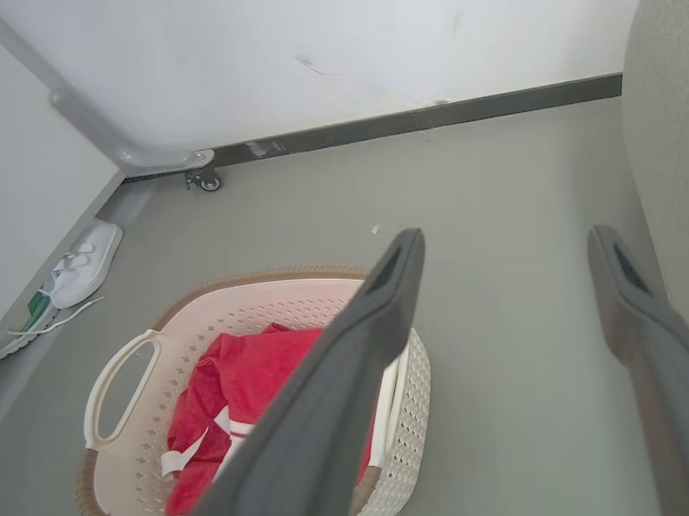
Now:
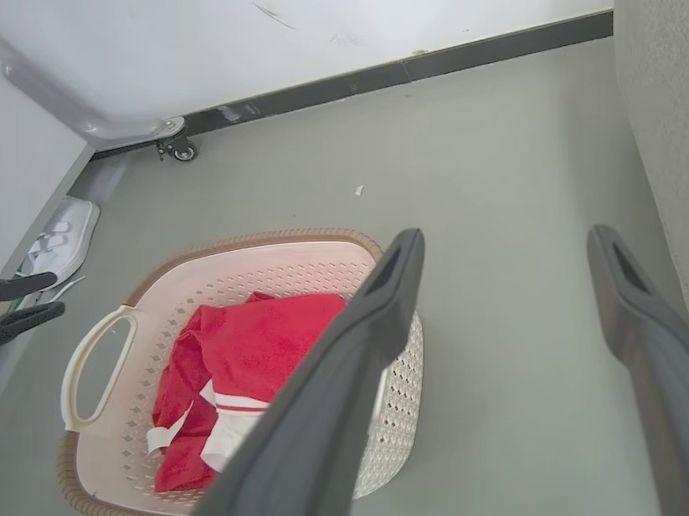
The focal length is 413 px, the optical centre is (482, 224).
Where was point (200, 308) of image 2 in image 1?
[220, 335]
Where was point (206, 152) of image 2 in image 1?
[231, 184]
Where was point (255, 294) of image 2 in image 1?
[273, 325]
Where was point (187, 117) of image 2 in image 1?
[216, 150]
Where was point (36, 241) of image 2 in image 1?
[61, 260]
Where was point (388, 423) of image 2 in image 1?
[396, 459]
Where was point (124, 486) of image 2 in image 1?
[135, 507]
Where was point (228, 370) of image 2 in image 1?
[244, 397]
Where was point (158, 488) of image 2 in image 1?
[168, 512]
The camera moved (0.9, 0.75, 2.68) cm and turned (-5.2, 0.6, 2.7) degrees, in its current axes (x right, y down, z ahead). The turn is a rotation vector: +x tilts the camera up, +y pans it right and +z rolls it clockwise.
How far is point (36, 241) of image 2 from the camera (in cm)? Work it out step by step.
Same point in image 1: (61, 260)
Lens distortion: too large to triangulate
Depth ≈ 63.3 cm
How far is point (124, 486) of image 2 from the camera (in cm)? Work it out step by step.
Same point in image 1: (135, 507)
Lens distortion: too large to triangulate
Depth ≈ 32.2 cm
